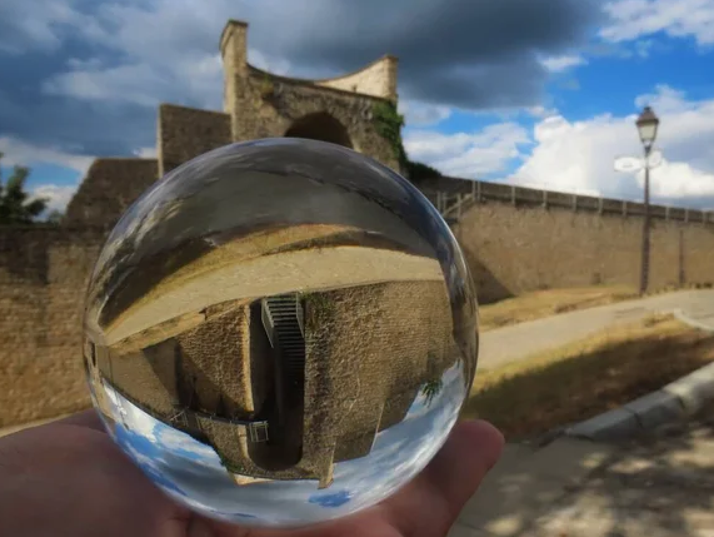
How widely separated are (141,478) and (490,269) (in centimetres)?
2153

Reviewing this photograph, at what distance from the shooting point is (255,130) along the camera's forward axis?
57.4 ft

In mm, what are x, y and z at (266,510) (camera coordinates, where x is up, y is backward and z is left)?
(-615, -1432, 229)

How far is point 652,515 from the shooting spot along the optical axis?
11.8 feet

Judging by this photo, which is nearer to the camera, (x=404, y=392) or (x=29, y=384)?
(x=404, y=392)

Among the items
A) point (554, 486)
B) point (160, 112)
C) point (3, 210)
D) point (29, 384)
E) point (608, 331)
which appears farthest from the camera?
point (3, 210)

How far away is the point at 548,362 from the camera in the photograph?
26.6 ft

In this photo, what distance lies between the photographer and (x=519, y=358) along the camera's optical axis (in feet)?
30.5

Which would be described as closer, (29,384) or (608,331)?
(608,331)

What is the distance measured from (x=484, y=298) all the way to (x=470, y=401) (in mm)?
15600

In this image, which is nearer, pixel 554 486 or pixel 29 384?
pixel 554 486

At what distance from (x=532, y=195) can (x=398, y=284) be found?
24.2 metres

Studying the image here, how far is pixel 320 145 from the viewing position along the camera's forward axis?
1626 mm

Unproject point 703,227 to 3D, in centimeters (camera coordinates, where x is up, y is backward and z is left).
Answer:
(226, -3063, -1893)

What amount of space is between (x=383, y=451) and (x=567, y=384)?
230 inches

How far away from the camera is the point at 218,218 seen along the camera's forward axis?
4.41ft

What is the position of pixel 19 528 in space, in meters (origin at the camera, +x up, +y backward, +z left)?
(-0.60, -1.29, 0.77)

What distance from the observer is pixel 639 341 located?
850 cm

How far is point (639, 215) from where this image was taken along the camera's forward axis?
27.6 metres

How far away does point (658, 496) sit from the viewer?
12.6 ft

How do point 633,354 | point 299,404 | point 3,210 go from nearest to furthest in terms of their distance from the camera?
point 299,404 < point 633,354 < point 3,210

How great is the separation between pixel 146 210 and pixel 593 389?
19.4 feet

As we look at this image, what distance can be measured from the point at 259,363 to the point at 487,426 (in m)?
1.02
